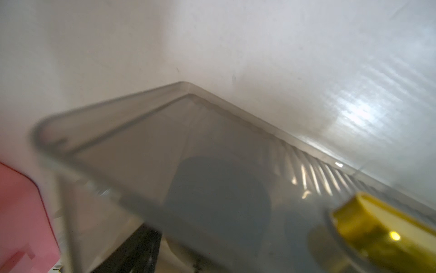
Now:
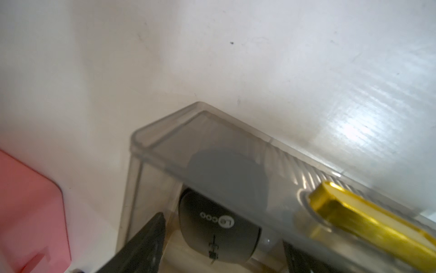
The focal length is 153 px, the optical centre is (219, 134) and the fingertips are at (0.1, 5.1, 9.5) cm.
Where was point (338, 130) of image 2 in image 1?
[355, 120]
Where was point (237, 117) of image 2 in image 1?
[232, 101]
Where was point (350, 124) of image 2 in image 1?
[368, 113]
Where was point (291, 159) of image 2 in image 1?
[301, 155]
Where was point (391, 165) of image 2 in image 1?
[424, 159]
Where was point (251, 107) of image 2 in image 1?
[250, 86]
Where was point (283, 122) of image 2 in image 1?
[289, 107]
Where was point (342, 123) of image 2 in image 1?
[359, 112]
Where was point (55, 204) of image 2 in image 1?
[31, 200]
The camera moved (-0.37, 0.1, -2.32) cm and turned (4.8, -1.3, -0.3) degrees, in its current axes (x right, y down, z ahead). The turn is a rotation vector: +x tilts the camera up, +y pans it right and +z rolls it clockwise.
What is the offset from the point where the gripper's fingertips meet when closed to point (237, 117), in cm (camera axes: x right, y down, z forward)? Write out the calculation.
Match in image 1: (232, 101)
Lens distortion: small
Without the rotation = (232, 101) rotated by (-4.8, 1.3, 0.3) degrees = (235, 114)
Shift in y = 114 - 117 = -3 px, too small to triangulate
Depth: about 11.3 cm
Right of the camera = (x - centre x) * depth / focal length = (237 - 219) * 11.3 / 153 = 1.3 cm
Down from the camera = (y - centre y) * depth / focal length = (117 - 134) * 11.3 / 153 = -1.3 cm
From the fingertips = (right, down, depth) - fingertips = (1.3, -1.3, 11.3) - (0.1, 5.1, 9.5) = (1.2, -6.4, 1.8) cm
Would closing now pinch that exact spot? no
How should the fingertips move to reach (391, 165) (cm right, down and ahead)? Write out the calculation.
Match in image 1: (424, 159)
Lens distortion: small
Without the rotation = (424, 159) rotated by (-4.8, 1.3, 0.3) degrees = (438, 175)
Shift in x = 438 - 391 = 47 px
Pixels from centre = 438 - 219 = 219 px
Depth = (focal length * move right - pixels from centre * move ahead) / shift = (153 * (-0.37) - 219 * (-2.32)) / 47 = (-56.61 - (-508.08)) / 47 = 451.47 / 47 = 9.6 cm
Right of the camera = (x - centre x) * depth / focal length = (391 - 219) * 9.6 / 153 = 10.8 cm
Down from the camera = (y - centre y) * depth / focal length = (165 - 134) * 9.6 / 153 = 1.9 cm
From the fingertips = (right, down, depth) - fingertips = (10.8, 1.9, 9.6) - (0.1, 5.1, 9.5) = (10.7, -3.2, 0.1) cm
Would closing now pinch that exact spot? no
